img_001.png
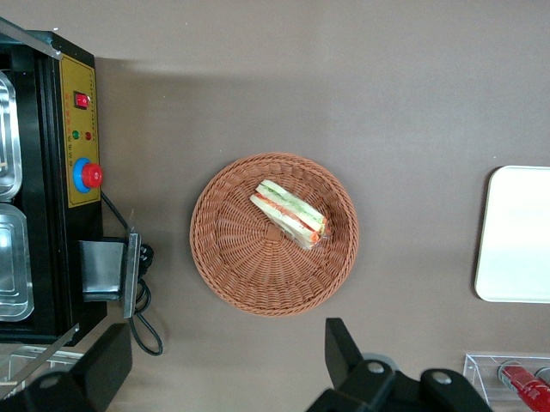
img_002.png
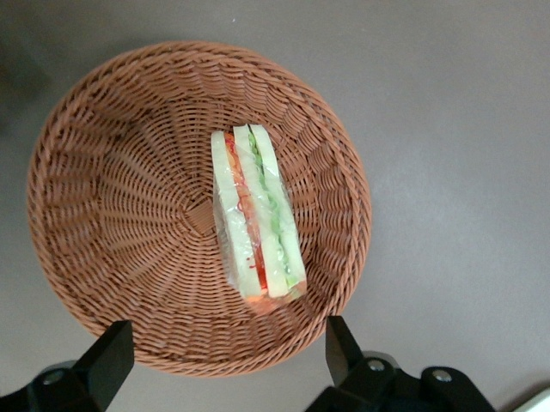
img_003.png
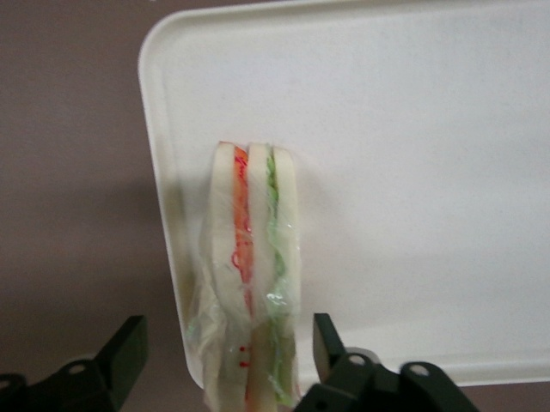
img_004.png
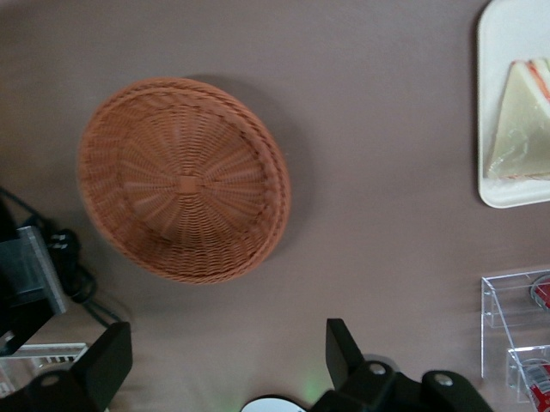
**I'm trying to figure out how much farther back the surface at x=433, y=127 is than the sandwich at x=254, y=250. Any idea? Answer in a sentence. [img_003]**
The additional distance from the camera to the surface at x=433, y=127, beyond the sandwich at x=254, y=250, is 36 millimetres.

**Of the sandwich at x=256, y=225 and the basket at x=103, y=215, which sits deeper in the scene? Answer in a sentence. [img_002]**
Measured from the camera, the farther of the sandwich at x=256, y=225 and the basket at x=103, y=215 is the basket.

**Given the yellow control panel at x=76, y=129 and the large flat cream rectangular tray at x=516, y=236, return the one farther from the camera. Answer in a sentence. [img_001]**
Of the yellow control panel at x=76, y=129 and the large flat cream rectangular tray at x=516, y=236, the one farther from the camera is the large flat cream rectangular tray.

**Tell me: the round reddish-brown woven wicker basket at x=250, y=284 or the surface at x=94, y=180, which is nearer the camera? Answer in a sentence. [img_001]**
Comparing the round reddish-brown woven wicker basket at x=250, y=284 with the surface at x=94, y=180, the nearer to the camera is the surface at x=94, y=180.

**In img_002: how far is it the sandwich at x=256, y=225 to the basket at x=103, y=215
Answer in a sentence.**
The basket at x=103, y=215 lies at a distance from the sandwich at x=256, y=225 of about 183 millimetres.

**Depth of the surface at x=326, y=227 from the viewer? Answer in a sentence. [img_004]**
The camera sees the surface at x=326, y=227 at a depth of 508 millimetres.

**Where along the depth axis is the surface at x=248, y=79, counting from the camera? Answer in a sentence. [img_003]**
Seen from the camera, the surface at x=248, y=79 lies at a depth of 212 millimetres.

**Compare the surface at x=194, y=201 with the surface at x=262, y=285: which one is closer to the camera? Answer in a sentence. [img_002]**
The surface at x=194, y=201 and the surface at x=262, y=285 differ in depth, and the closer of them is the surface at x=262, y=285.

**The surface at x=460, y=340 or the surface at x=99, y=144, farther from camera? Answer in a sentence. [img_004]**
As for the surface at x=460, y=340 and the surface at x=99, y=144, the farther away is the surface at x=460, y=340.

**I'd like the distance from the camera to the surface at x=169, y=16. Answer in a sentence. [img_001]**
The estimated depth of the surface at x=169, y=16 from the camera is 571 millimetres.

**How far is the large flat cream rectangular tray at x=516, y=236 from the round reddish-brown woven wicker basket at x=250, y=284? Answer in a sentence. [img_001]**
From the large flat cream rectangular tray at x=516, y=236 to the round reddish-brown woven wicker basket at x=250, y=284 it is 516 millimetres.

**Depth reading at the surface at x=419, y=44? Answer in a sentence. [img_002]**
The range from the camera to the surface at x=419, y=44 is 293 millimetres.

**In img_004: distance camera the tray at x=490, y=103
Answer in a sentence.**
The depth of the tray at x=490, y=103 is 416 millimetres.

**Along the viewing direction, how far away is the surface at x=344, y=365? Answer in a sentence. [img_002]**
Along the camera's viewing axis, the surface at x=344, y=365 is 116 millimetres out.

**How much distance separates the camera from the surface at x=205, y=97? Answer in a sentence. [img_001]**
The surface at x=205, y=97 has a depth from the camera of 592 millimetres.

